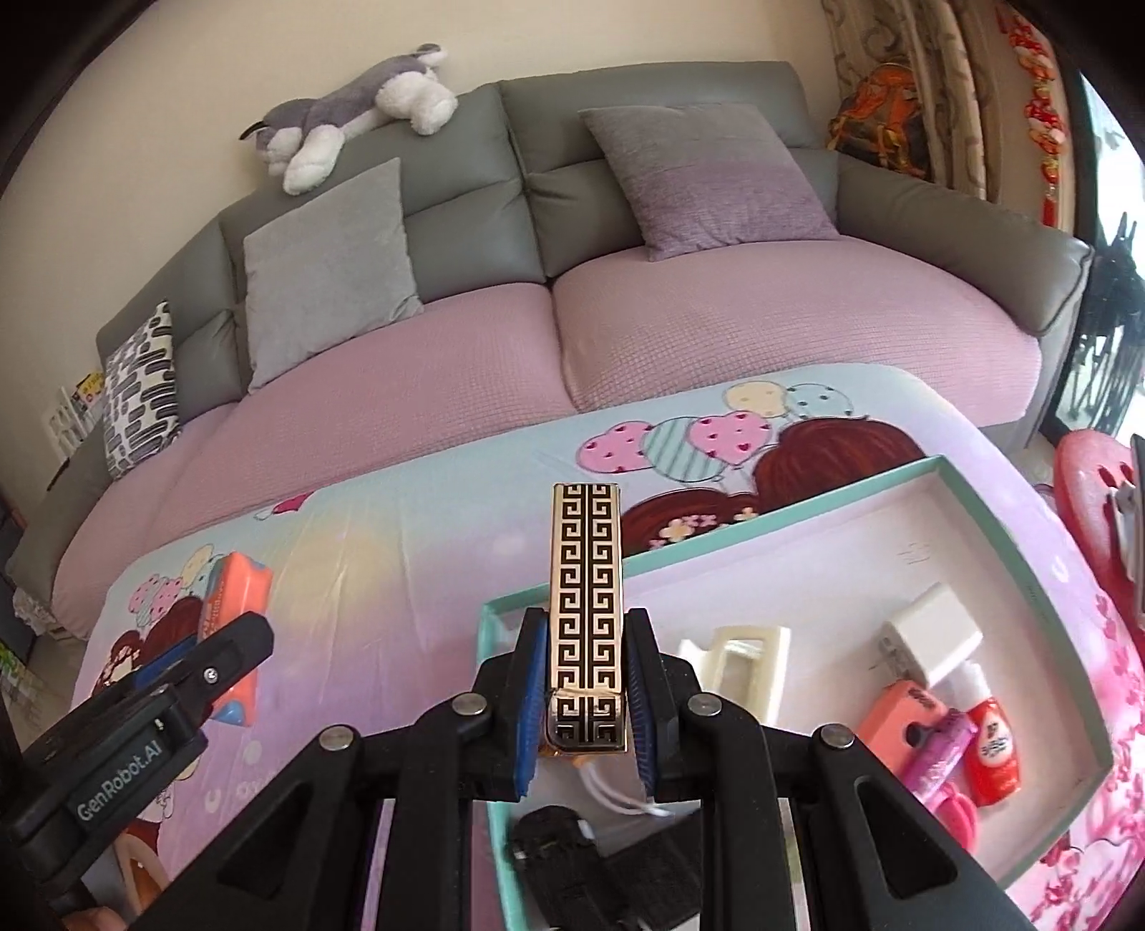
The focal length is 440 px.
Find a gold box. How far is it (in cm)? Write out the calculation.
Location: (585, 609)
Edges: (549, 619), (622, 619)
Size in pixels = 622 − 549 = 73 px
Actual size ≈ 1.9 cm
Depth = focal length × actual size ÷ size in pixels = 440 × 1.9 ÷ 73 = 11.5 cm
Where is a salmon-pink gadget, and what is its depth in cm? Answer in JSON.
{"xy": [904, 720], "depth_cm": 13.2}
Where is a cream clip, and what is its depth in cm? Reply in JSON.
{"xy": [738, 670], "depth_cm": 16.8}
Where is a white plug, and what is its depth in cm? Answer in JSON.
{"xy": [931, 634], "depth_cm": 14.6}
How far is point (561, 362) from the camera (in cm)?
53.0
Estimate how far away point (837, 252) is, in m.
0.575
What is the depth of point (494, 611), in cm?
22.0
